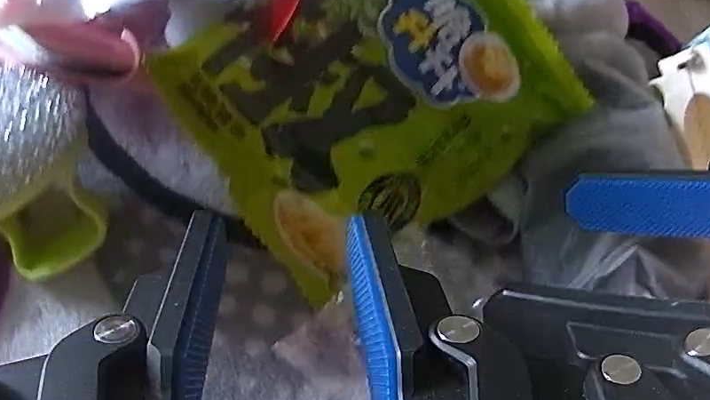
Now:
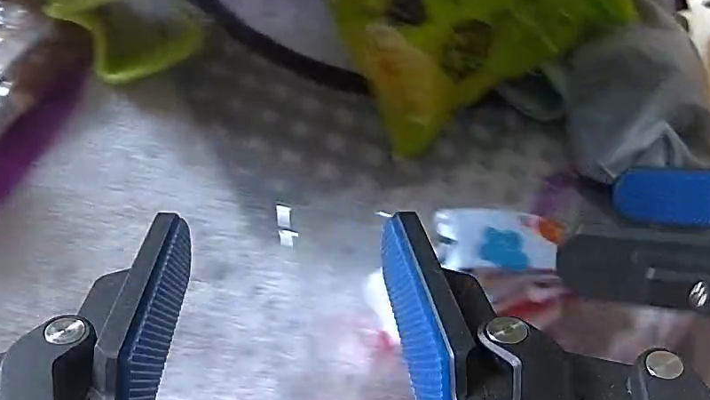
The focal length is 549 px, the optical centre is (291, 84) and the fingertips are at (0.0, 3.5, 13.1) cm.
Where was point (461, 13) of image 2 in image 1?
[376, 169]
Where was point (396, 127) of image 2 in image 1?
[321, 299]
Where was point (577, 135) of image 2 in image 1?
[533, 260]
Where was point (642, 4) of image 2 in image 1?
[602, 81]
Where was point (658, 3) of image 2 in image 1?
[624, 72]
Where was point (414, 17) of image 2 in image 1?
[324, 181]
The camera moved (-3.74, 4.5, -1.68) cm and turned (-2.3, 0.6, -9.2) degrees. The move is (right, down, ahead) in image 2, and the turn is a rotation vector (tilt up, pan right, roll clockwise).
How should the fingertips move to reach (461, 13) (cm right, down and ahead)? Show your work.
Same point in image 1: (376, 169)
Lens distortion: small
Without the rotation = (376, 169) rotated by (2.3, -0.6, 9.2) degrees = (357, 158)
Disparity in y = 158 - 13 = 145 px
Pixels from centre = 158 - 84 = 74 px
Depth = (focal length * move down - pixels from centre * move ahead) / disparity = (549 * 4.5 - 74 * (-1.68)) / 145 = (2470.5 - (-124.32)) / 145 = 2594.82 / 145 = 17.9 cm
Right of the camera ≈ 5.8 cm
Down from the camera ≈ -2.4 cm
From the fingertips = (right, down, depth) - fingertips = (5.8, -2.4, 17.9) - (0.0, 3.5, 13.1) = (5.8, -5.9, 4.8) cm
Would closing now pinch that exact spot? no
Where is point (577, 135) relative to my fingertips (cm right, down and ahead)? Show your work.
Same point in image 1: (533, 260)
Lens distortion: too large to triangulate
Depth ≈ 17.8 cm
Right of the camera ≈ 10.3 cm
Down from the camera ≈ 1.8 cm
From the fingertips = (right, down, depth) - fingertips = (10.3, 1.8, 17.8) - (0.0, 3.5, 13.1) = (10.3, -1.7, 4.7) cm
Would closing now pinch that exact spot? no
